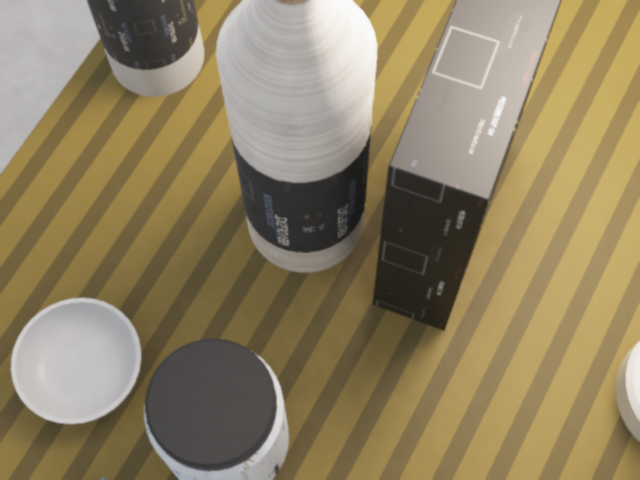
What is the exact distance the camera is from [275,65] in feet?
1.75

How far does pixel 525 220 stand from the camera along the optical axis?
0.78 meters

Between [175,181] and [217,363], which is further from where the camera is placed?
[175,181]

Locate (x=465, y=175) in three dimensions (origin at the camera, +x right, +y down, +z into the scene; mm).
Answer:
(76, -34, 543)

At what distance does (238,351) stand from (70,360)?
0.565 ft

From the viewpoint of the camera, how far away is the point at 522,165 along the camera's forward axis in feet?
2.62

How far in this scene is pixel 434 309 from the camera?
715 millimetres

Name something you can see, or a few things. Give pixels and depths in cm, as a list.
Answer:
- bowl [76,361]: 73.9 cm

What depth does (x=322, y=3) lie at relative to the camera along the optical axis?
517mm

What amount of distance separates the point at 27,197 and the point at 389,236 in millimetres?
313

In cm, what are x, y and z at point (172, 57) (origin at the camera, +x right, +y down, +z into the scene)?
(-11.1, -13.8, 78.3)

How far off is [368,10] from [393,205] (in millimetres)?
315

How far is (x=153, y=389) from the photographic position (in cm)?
61.8

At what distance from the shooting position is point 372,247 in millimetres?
774

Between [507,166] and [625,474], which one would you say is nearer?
[625,474]

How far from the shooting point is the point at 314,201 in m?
0.65

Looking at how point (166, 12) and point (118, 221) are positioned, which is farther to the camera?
point (118, 221)

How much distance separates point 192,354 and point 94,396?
13.8cm
